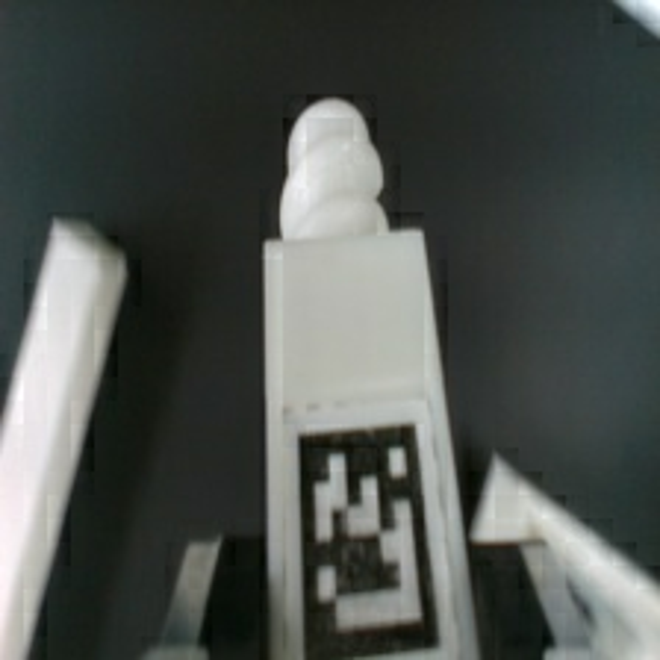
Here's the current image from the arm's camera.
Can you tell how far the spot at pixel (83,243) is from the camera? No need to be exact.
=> 0.20 meters
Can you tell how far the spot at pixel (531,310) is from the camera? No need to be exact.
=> 0.23 meters
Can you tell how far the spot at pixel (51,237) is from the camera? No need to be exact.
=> 0.22 meters
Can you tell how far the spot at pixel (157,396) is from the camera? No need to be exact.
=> 0.23 meters
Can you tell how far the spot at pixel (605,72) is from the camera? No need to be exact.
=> 0.23 meters
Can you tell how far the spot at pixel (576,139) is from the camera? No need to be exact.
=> 0.23 meters
